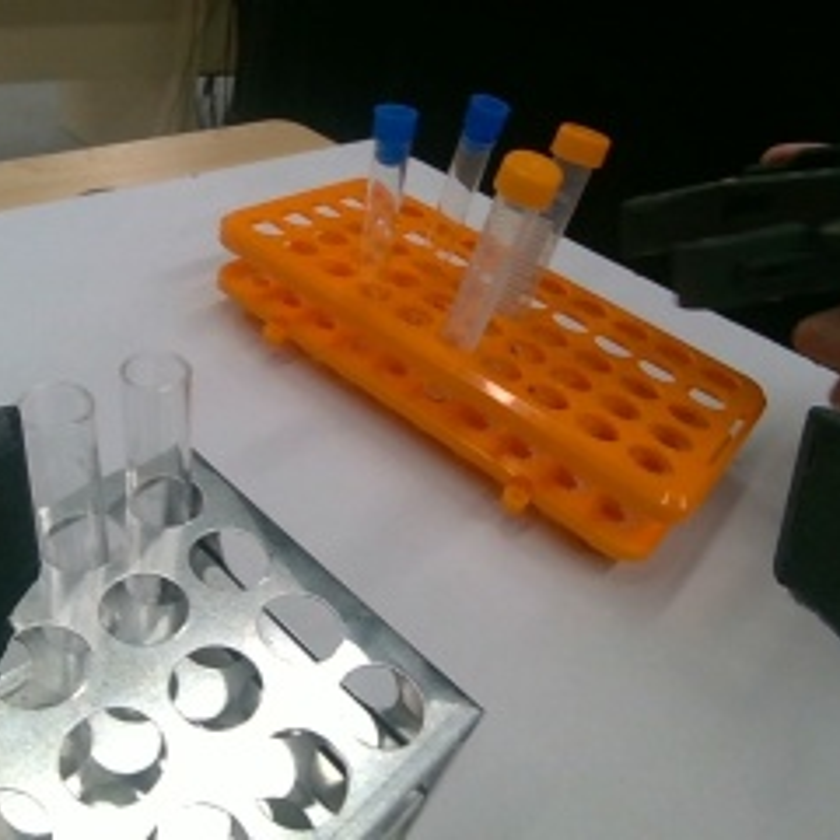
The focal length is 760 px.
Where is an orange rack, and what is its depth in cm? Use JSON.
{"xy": [586, 407], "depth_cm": 30.1}
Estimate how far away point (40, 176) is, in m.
0.513
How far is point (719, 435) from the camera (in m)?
0.306
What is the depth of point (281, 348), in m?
0.374
